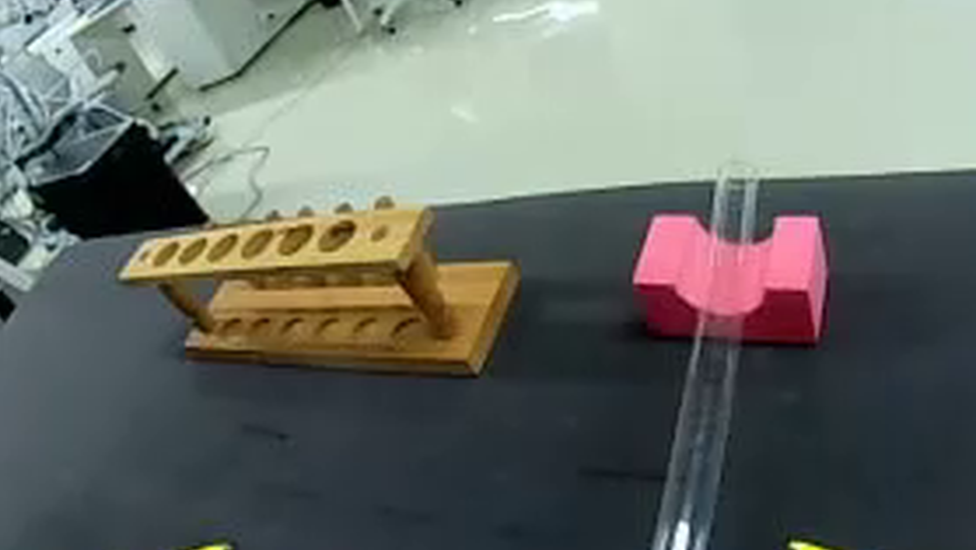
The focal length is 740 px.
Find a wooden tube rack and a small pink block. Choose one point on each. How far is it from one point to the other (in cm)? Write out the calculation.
Wooden tube rack: pixel (425, 306), depth: about 36.3 cm
Small pink block: pixel (767, 296), depth: about 29.8 cm
Gap across the image: about 15.1 cm
Depth gap = 36.3 - 29.8 = 6.5 cm
Total distance = sqrt(gap across the image^2 + depth gap^2) = sqrt(15.1^2 + 6.5^2) = 16.4 cm
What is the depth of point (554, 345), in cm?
36.6
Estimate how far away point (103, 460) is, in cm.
44.1
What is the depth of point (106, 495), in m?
0.414
